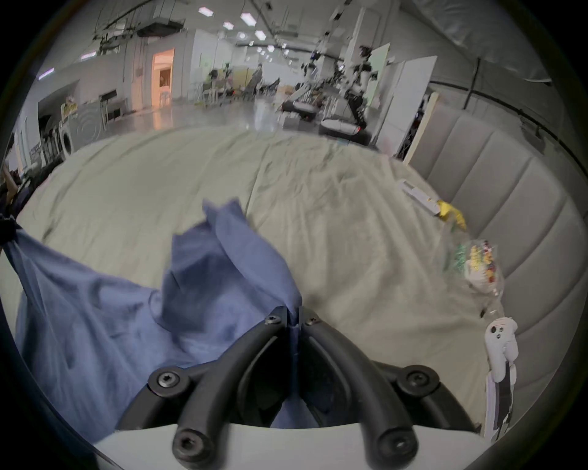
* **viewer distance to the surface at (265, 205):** 10 inches
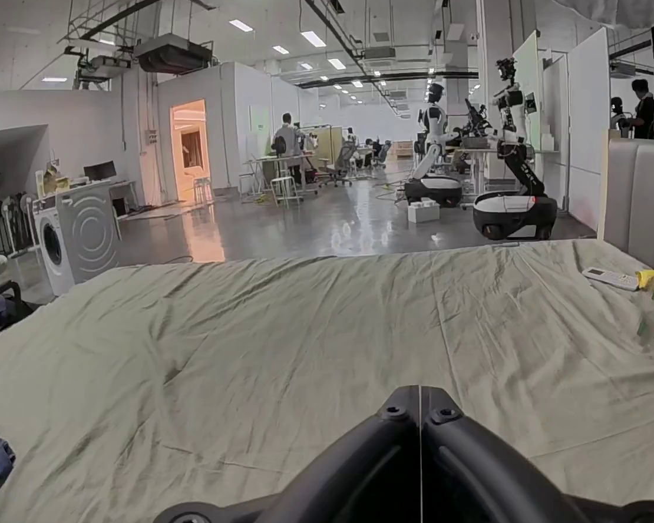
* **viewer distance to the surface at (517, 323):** 21 inches
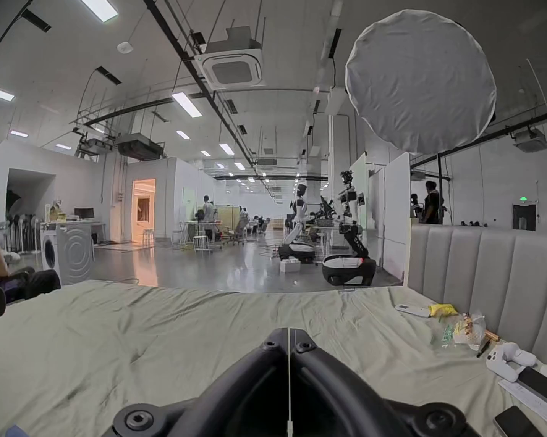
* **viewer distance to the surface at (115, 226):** 247 inches
